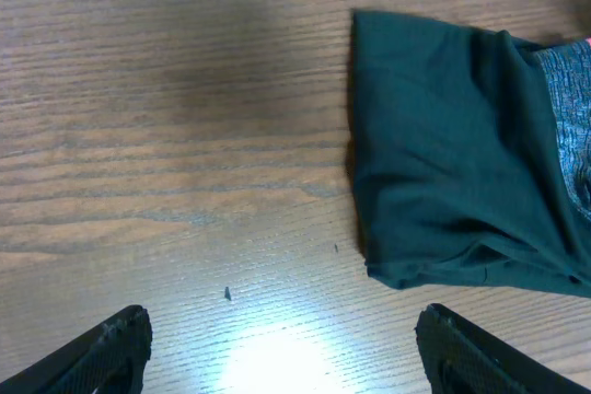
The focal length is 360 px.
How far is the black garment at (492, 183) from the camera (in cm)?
26.6
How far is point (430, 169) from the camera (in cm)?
25.1
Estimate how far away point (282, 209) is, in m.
0.25
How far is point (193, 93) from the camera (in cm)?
24.4
